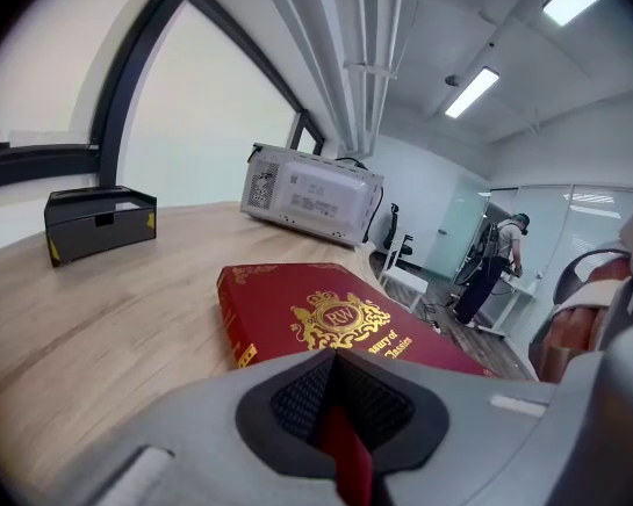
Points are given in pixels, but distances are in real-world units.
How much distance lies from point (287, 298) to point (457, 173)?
4.47 metres

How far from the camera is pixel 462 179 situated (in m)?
2.91

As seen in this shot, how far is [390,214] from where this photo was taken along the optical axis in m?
3.46

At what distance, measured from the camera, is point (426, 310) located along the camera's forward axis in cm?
190.4

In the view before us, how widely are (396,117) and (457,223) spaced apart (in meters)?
2.66

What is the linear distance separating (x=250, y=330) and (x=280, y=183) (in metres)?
0.51

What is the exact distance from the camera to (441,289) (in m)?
2.77

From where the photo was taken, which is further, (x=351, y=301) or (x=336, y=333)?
(x=351, y=301)

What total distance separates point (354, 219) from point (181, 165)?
102.7cm

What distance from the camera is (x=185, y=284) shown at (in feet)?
0.67

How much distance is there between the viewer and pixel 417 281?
4.837 ft

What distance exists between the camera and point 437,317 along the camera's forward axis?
1787mm

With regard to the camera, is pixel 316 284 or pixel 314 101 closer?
pixel 316 284

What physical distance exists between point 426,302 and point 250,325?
263.8 cm

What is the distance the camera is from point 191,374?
10.6 cm

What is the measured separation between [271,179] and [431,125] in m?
4.30

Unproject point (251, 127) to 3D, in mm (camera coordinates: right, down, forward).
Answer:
(-544, -1028, 1242)

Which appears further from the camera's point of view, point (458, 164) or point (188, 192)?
point (458, 164)

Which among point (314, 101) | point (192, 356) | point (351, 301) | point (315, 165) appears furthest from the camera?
point (314, 101)

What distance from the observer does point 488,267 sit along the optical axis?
1.56m

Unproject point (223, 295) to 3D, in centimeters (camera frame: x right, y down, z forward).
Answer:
(-8.8, 3.9, 15.5)

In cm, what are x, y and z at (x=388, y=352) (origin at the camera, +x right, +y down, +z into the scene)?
(5.9, 8.2, 12.4)

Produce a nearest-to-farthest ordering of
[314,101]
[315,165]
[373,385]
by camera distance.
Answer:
[373,385] → [315,165] → [314,101]
